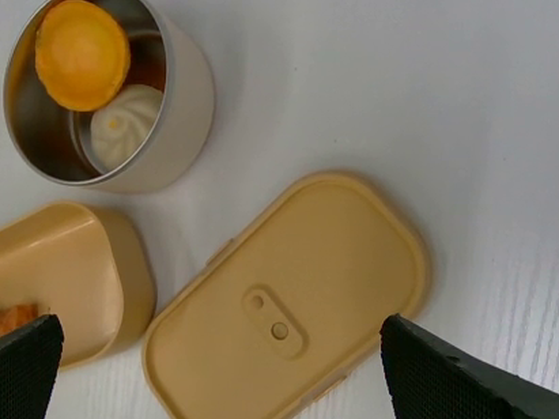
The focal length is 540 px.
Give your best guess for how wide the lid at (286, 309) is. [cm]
Around 10 centimeters across.
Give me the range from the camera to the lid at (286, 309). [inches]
12 inches or so.
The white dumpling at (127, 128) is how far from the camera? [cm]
About 31 centimeters.
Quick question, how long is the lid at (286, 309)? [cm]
Approximately 19 centimeters.
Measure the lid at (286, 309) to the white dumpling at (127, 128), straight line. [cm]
Roughly 14 centimeters.
